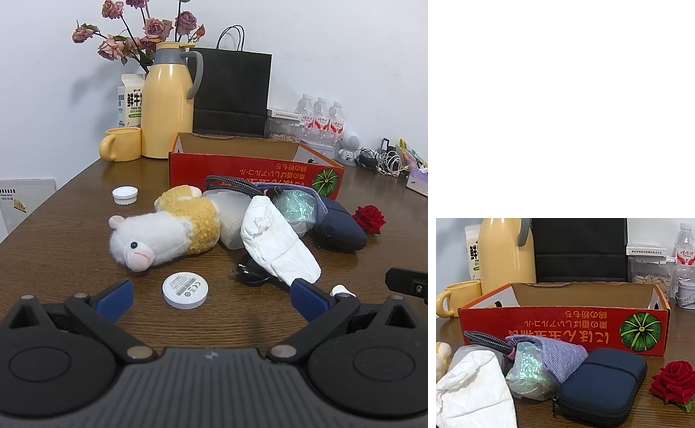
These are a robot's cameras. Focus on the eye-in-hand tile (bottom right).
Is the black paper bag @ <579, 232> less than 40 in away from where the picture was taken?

Yep

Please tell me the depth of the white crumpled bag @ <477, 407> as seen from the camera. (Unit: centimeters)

The white crumpled bag @ <477, 407> has a depth from the camera of 24.6 cm.

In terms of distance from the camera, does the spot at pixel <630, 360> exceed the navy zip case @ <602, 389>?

Yep

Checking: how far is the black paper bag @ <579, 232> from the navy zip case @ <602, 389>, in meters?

Between the black paper bag @ <579, 232> and the navy zip case @ <602, 389>, the distance is 0.557 m.

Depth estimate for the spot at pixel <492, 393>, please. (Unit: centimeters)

The spot at pixel <492, 393> sits 26.0 cm from the camera.

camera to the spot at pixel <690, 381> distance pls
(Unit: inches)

Seen from the camera, the spot at pixel <690, 381> lies at a depth of 10.8 in.

